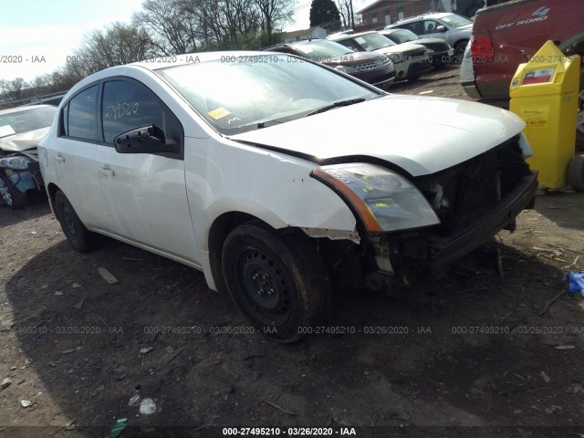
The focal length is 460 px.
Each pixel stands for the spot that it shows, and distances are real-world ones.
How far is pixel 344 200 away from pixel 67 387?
2.17m

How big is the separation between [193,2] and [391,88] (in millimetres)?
44101

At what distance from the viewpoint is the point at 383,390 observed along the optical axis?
241 cm

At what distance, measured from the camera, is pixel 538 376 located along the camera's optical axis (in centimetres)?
231

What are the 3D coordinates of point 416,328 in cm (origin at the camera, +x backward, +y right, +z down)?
(-286, 77, 68)

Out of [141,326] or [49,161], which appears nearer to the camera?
[141,326]

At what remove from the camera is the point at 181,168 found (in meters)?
2.99

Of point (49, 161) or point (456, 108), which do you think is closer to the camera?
point (456, 108)

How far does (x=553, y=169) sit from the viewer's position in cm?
434

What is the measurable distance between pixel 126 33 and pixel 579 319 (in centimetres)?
5093

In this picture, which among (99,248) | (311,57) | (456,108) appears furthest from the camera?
(311,57)

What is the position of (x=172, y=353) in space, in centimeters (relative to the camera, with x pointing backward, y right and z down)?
(-308, -80, 90)

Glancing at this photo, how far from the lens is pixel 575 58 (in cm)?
418

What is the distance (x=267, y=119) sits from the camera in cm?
307

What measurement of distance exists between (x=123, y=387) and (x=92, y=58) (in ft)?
154

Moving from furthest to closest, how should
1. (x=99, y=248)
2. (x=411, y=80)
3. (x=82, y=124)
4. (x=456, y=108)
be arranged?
(x=411, y=80)
(x=99, y=248)
(x=82, y=124)
(x=456, y=108)

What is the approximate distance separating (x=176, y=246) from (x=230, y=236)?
722mm

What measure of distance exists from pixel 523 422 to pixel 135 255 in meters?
3.88

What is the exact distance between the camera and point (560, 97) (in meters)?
4.16

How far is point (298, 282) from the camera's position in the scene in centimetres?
250

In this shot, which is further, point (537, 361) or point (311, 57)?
point (311, 57)

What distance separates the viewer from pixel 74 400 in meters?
2.79

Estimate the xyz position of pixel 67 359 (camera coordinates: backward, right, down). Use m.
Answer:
(-3.24, -1.57, 0.99)
